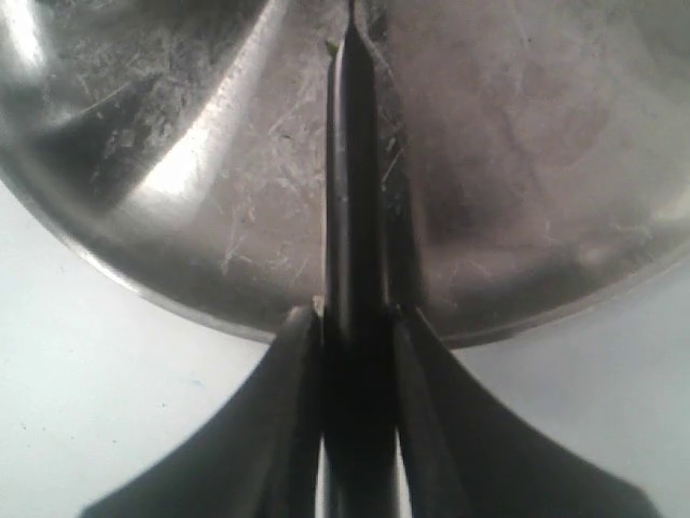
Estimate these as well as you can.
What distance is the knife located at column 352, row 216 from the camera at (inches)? about 4.6 in
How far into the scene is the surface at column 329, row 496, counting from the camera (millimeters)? about 109 mm
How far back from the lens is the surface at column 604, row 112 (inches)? about 5.4 in
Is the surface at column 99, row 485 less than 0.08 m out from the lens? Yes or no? no
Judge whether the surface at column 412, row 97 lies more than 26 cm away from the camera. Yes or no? no
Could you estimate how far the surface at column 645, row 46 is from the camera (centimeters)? about 13.3 cm
